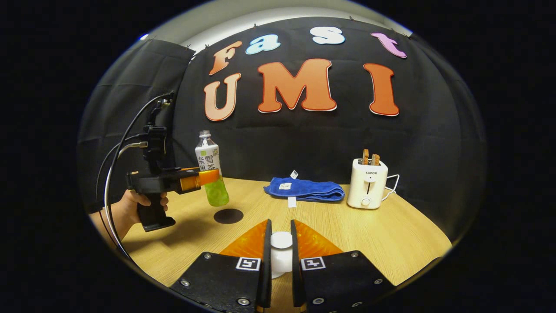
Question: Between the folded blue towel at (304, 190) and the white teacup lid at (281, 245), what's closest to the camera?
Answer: the white teacup lid

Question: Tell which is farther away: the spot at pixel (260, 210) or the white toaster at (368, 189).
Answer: the spot at pixel (260, 210)

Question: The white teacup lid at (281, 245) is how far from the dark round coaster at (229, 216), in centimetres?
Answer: approx. 33.2 cm

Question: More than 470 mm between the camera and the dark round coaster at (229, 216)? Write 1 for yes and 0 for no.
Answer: 0

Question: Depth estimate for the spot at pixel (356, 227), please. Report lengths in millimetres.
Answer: approx. 285 mm

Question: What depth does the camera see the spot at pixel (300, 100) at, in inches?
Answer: approx. 22.5 in

